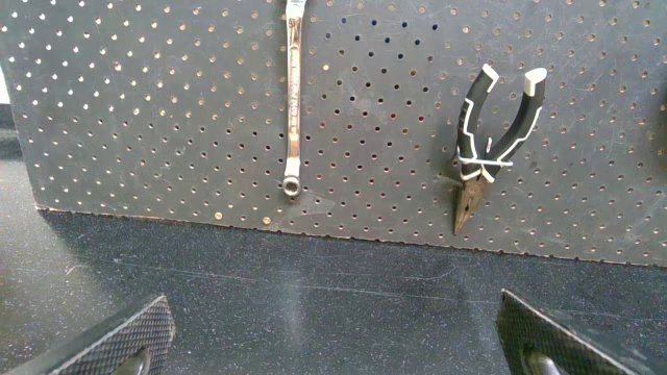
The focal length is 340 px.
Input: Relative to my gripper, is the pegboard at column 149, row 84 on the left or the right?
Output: left
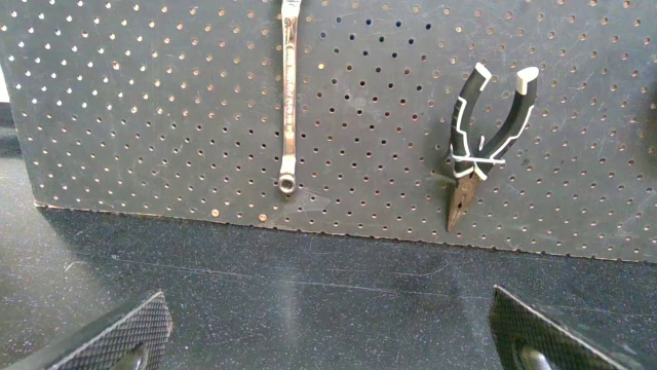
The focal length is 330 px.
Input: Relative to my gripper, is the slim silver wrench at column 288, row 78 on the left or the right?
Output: left
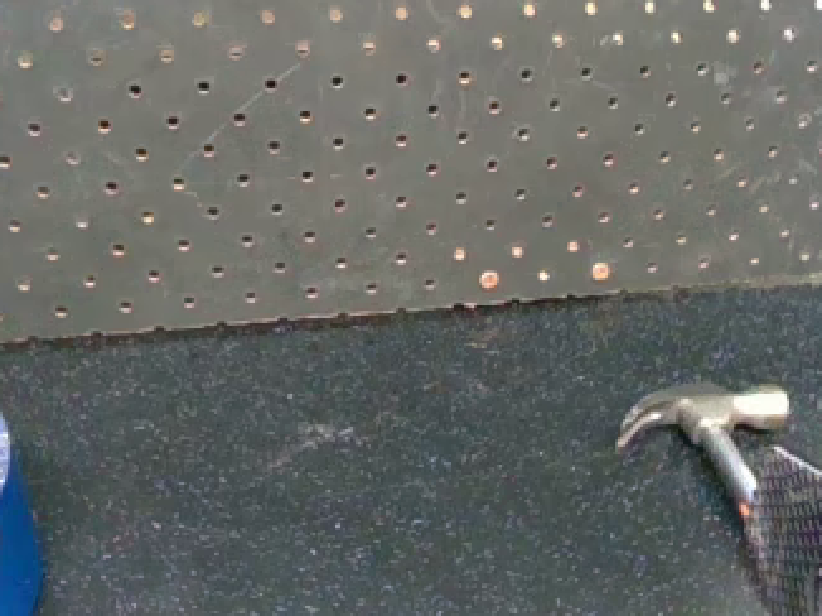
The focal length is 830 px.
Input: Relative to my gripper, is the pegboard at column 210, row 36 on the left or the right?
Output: left
